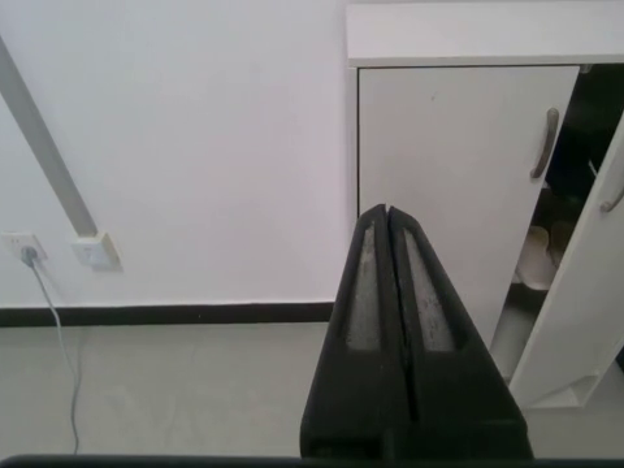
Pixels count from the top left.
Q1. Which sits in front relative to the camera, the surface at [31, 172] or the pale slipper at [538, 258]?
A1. The pale slipper at [538, 258].

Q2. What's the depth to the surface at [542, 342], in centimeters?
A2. Approximately 64.9 centimeters.

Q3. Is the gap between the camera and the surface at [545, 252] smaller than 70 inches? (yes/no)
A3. Yes.

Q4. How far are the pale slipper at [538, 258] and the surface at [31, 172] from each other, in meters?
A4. Approximately 0.970 meters.

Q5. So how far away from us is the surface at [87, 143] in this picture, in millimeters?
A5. Approximately 823 millimeters.

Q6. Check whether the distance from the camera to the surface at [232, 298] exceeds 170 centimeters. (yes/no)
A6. No.

